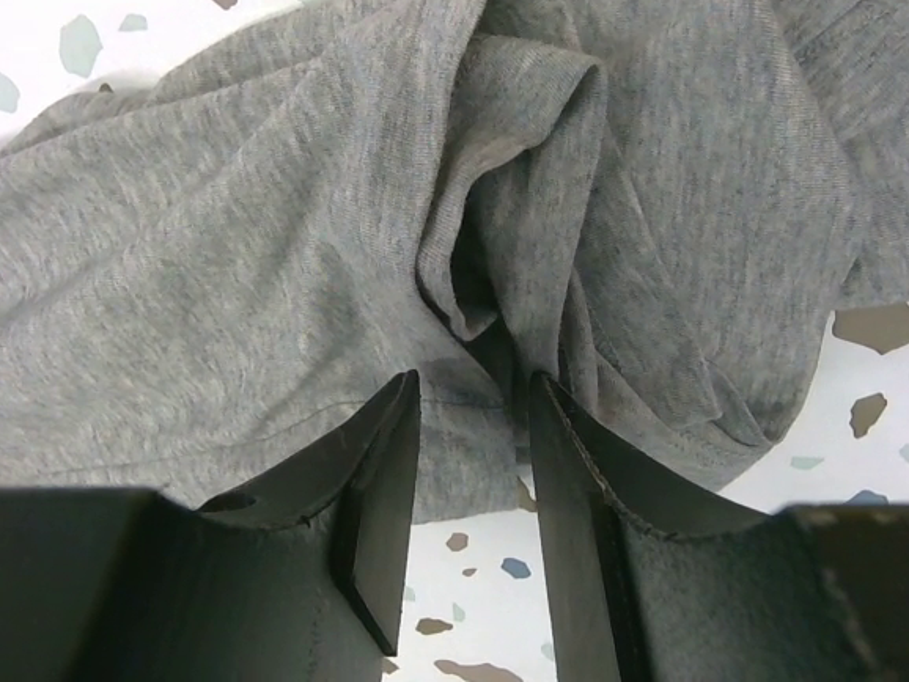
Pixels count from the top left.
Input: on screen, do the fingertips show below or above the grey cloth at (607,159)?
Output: The fingertips appear below the grey cloth at (607,159) in the picture.
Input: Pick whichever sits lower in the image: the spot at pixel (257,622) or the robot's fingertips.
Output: In the image, the spot at pixel (257,622) appears lower than the robot's fingertips.
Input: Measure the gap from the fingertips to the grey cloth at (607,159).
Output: The straight-line distance between the gripper tips and the grey cloth at (607,159) is 61 millimetres.
